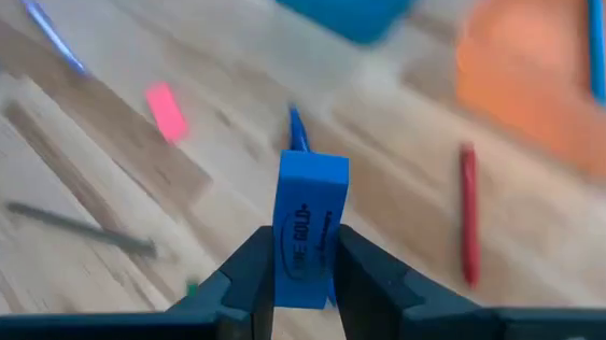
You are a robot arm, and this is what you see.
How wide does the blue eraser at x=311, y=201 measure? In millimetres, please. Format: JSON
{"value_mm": 18}
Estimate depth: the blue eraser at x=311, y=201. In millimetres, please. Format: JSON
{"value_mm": 91}
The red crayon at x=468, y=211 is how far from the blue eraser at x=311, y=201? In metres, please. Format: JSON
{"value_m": 0.165}
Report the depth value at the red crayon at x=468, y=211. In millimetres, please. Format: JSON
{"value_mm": 214}
